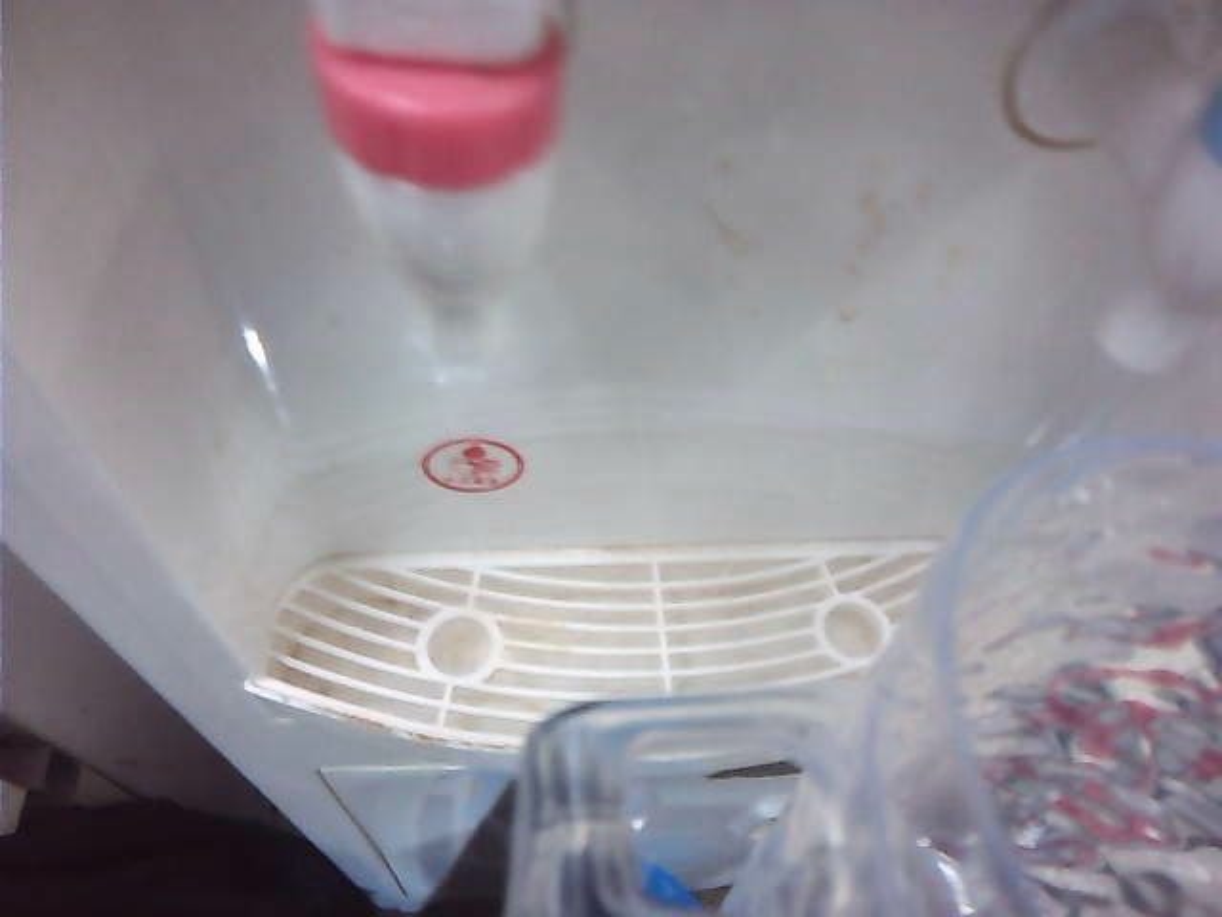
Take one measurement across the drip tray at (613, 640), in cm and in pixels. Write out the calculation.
Actual size ≈ 18.3 cm
Opposite edges: (267, 659), (889, 637)
Size in pixels = √((889 − 267)² + (659 − 637)²) = 622 px
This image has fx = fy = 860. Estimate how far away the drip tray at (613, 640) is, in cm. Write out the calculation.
Distance = focal length × actual size ÷ size in pixels = 860 × 18.3 ÷ 622 = 25.3 cm
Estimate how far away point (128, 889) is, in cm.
39.9
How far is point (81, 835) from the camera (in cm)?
40.0
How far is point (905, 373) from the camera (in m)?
0.20
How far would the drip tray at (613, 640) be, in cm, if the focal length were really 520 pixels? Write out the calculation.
Distance = focal length × actual size ÷ size in pixels = 520 × 18.3 ÷ 622 = 15.3 cm
